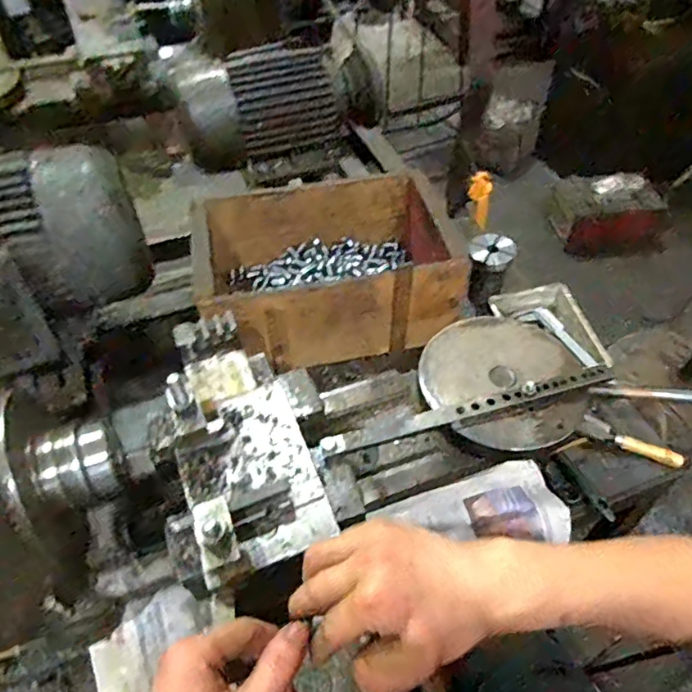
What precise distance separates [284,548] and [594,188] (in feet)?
6.94

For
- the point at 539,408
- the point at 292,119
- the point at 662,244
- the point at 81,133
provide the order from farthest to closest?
the point at 662,244 > the point at 81,133 > the point at 292,119 > the point at 539,408

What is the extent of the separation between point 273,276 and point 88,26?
75.8 centimetres

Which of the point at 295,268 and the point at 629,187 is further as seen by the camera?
the point at 629,187

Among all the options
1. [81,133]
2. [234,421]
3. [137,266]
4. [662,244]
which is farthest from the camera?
[662,244]

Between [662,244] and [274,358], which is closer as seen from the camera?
[274,358]

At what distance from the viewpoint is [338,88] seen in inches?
40.11

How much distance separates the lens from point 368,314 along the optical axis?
2.560ft

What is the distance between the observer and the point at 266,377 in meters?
0.64

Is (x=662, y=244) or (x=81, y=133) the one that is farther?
(x=662, y=244)

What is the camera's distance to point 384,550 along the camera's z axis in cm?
29.2

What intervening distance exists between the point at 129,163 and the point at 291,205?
1.687 feet

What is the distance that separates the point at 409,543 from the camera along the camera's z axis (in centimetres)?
30.0

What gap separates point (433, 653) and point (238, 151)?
91.5 cm

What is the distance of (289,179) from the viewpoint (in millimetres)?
1074

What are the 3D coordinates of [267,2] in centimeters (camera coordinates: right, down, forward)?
(-16.3, -71.8, 123.7)

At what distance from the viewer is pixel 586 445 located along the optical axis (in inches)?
28.68

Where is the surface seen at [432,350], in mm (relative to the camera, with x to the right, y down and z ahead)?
(104, 6, 663)

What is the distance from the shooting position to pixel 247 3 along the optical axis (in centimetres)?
122.6

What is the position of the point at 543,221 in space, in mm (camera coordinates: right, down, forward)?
(783, -489, 2221)

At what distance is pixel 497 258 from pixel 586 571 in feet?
2.00

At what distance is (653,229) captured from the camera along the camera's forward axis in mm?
2062

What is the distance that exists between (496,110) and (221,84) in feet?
6.24
